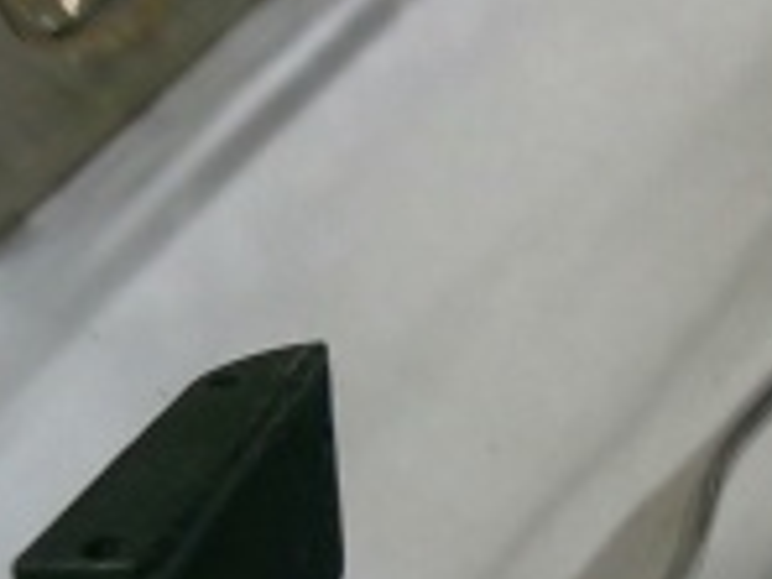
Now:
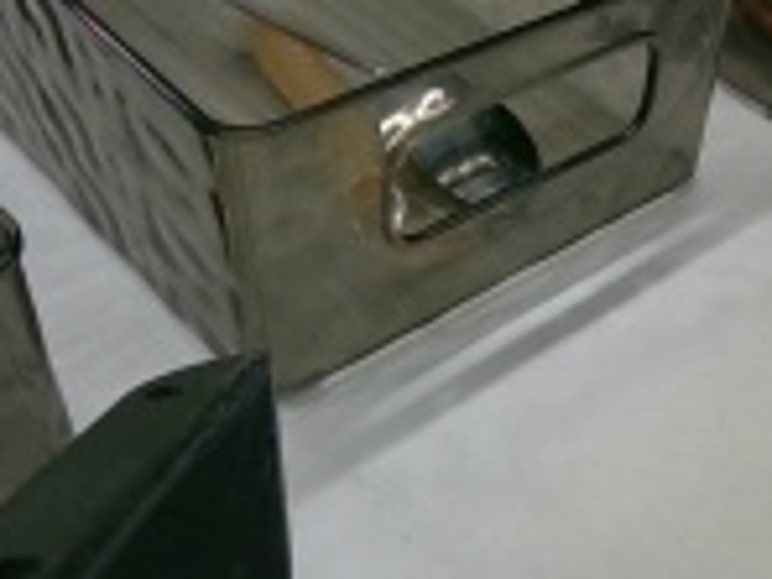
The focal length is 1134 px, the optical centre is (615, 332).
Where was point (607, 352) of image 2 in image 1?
[369, 102]
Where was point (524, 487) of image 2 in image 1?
[292, 301]
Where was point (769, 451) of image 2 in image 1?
[576, 189]
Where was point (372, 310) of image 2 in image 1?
[55, 125]
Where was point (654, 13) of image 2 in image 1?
out of view
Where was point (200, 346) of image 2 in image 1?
out of view
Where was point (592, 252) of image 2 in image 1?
out of view
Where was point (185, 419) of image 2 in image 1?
on the gripper
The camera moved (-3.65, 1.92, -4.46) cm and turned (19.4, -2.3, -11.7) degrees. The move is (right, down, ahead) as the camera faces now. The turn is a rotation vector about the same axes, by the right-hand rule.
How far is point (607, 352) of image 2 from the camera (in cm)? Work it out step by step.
Same point in image 1: (369, 102)
Lens distortion: small
With the camera's turn undone = (369, 102) rotated by (-19.4, 2.3, 11.7) degrees = (432, 448)
Parallax in x = 432 − 607 = -175 px
Pixels from centre = 432 − 615 = -183 px
Depth = (focal length × move right − pixels from centre × move ahead) / parallax = (1134 × (-3.65) − (-183) × (-4.46)) / (-175) = (-4139.1 − 816.18) / (-175) = -4955.28 / (-175) = 28.3 cm
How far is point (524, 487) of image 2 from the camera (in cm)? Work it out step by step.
Same point in image 1: (292, 301)
Lens distortion: small
With the camera's turn undone = (292, 301) rotated by (-19.4, 2.3, 11.7) degrees = (302, 628)
Parallax in x = 302 − 524 = -222 px
Pixels from centre = 302 − 615 = -313 px
Depth = (focal length × move right − pixels from centre × move ahead) / parallax = (1134 × (-3.65) − (-313) × (-4.46)) / (-222) = (-4139.1 − 1395.98) / (-222) = -5535.08 / (-222) = 24.9 cm
